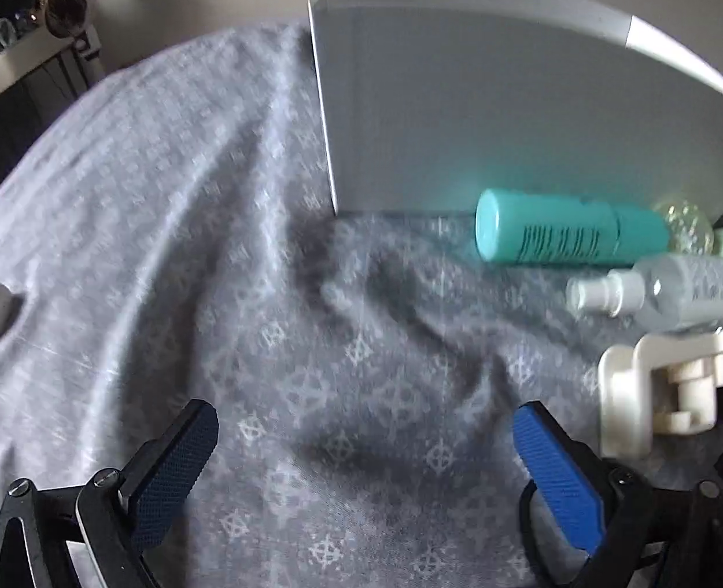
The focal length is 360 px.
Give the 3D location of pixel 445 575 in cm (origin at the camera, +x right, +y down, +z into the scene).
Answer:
(3.2, 10.8, 10.1)

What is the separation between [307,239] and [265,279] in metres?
0.031

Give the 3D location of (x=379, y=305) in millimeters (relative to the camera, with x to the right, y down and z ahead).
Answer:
(8, 5, 164)

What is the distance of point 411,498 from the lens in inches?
4.79

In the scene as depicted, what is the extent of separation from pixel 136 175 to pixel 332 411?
0.747 ft

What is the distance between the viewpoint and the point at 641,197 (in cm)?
15.5

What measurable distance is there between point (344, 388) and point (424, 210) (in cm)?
10.3

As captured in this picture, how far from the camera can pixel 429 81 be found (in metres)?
0.121

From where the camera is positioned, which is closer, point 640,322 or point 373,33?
point 373,33

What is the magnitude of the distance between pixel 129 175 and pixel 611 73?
1.034 ft

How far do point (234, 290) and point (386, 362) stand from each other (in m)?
0.083

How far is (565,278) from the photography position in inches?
6.61

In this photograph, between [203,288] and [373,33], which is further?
[203,288]

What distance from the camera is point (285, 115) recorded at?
23.6cm

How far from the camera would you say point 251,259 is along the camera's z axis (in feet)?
0.584

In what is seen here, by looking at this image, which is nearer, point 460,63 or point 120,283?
point 460,63

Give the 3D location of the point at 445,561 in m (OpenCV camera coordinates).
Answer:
(0.032, 0.102, 0.104)

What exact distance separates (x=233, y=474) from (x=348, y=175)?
0.484 feet

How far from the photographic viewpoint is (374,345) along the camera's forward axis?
15.5cm

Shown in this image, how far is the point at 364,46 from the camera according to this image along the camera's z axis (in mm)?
110

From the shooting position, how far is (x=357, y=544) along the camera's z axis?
0.110 meters
